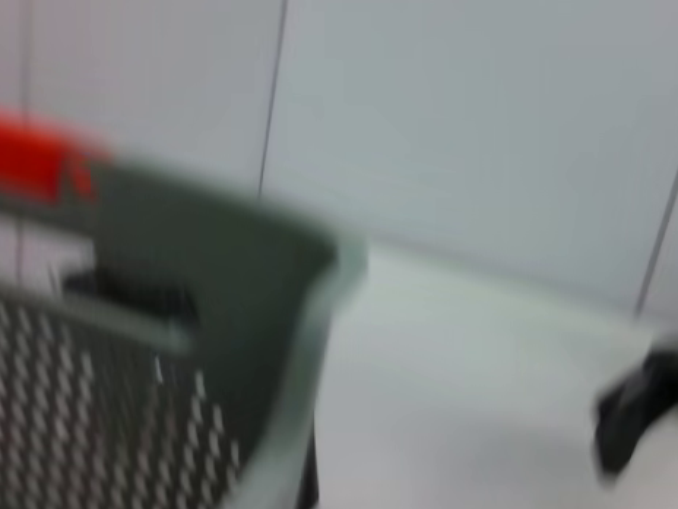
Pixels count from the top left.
The range from the camera to the surface at 290,189 is 90.2 cm.
The picture puts the surface at 487,242 at a depth of 85.9 cm.
In camera coordinates, the surface at 54,455 has a depth of 38.4 cm.
distance from the surface at 478,18 to the surface at 487,242 is roughly 21.2 cm
The actual distance between the surface at 290,189 and the surface at 643,35 is close to 36.4 cm.
The range from the camera to the surface at 279,59 is 85.5 cm.
The camera sees the surface at 643,35 at a depth of 75.8 cm.
Between the surface at 389,129 and the surface at 54,455, the distance is 53.7 cm.
